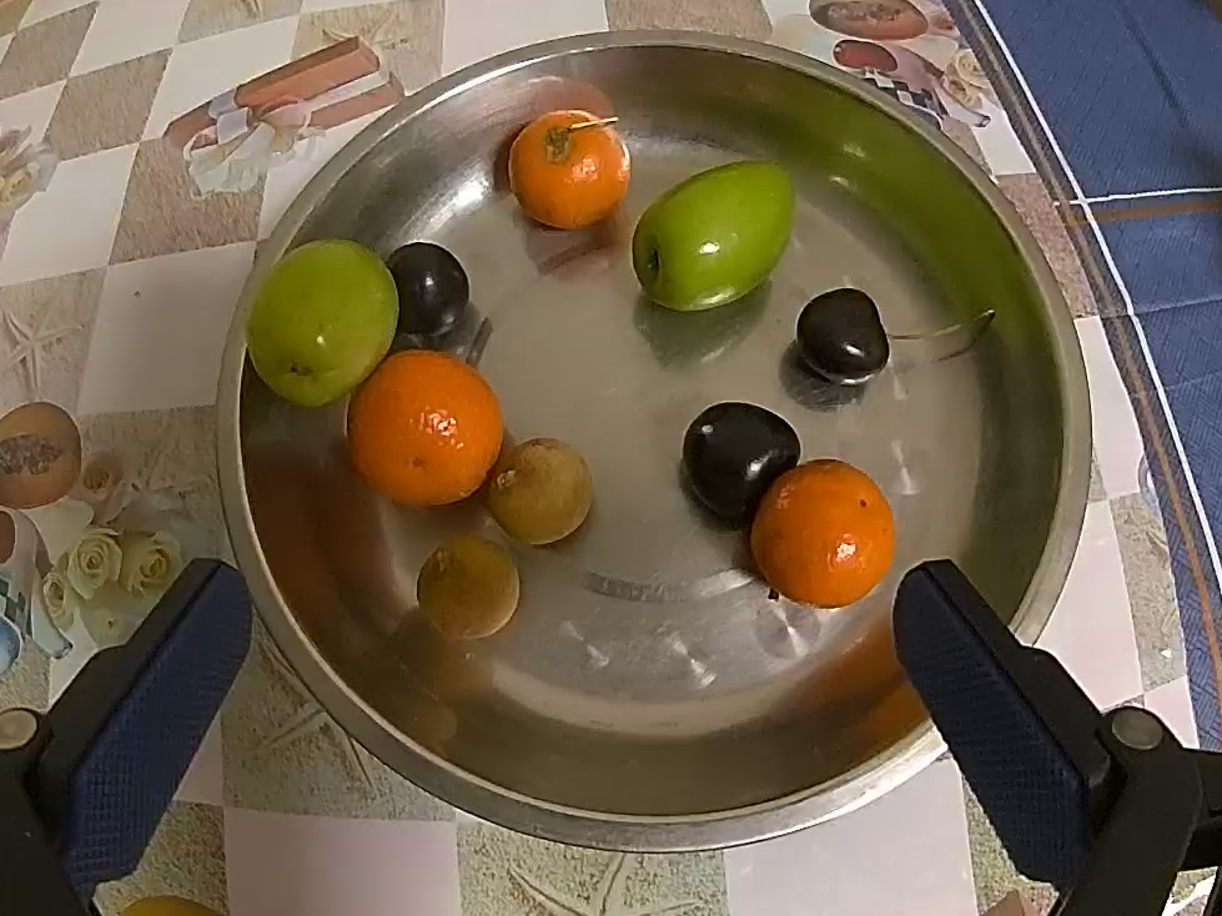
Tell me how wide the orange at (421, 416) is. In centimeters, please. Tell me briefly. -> 3.9 cm or so.
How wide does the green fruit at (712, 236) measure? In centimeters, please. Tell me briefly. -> I'd put it at 5.0 cm.
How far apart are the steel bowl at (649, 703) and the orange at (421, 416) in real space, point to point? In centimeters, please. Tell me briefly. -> Straight line: 9.4 cm.
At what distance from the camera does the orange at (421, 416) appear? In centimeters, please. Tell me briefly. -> 18.4 cm from the camera.
